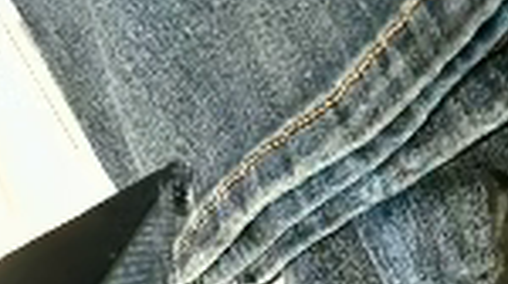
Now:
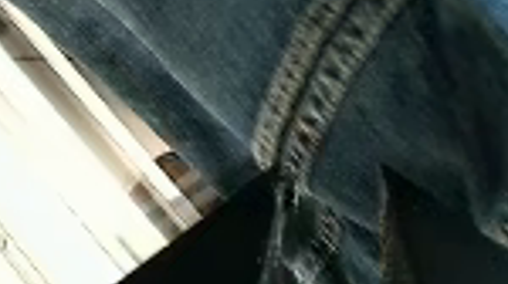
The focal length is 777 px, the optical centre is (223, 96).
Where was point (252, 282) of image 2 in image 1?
on the gripper
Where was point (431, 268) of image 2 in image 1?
on the gripper
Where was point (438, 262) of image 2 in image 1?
on the gripper
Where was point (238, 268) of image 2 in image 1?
on the gripper
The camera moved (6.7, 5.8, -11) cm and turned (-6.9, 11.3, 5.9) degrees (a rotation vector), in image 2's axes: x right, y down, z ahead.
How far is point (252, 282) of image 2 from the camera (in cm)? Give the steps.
Same point in image 1: it moves with the camera, so can't triangulate
Depth by eye ≈ 12.4 cm
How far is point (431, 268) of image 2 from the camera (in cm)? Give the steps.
Same point in image 1: it moves with the camera, so can't triangulate
Depth by eye ≈ 11.7 cm
